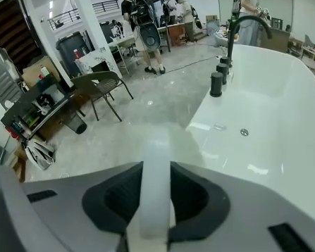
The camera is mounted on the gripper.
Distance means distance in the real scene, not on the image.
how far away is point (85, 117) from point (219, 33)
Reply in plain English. 12.5ft or so.
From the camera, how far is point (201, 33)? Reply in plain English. Maybe 11.3ft.
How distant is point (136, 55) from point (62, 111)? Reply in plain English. It's about 7.2ft.
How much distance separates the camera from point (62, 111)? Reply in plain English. That's 5.5ft.
